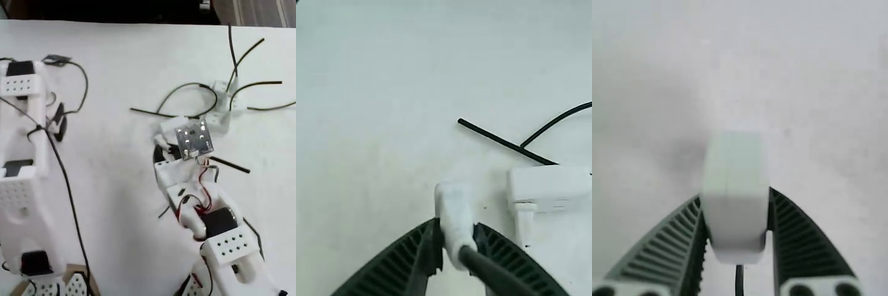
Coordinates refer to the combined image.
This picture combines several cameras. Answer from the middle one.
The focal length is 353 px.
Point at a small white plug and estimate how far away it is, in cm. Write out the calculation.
Position in the image: (451, 206)
Endpoints: (441, 227), (473, 224)
Span in the image = sqrt((473 - 441)^2 + (227 - 224)^2) = 32 px
True span: about 1.2 cm
Distance = focal length * true span / span in the image = 353 * 1.2 / 32 = 13.2 cm
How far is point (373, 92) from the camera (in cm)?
30.2
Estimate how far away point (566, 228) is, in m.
0.225
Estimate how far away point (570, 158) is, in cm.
25.4
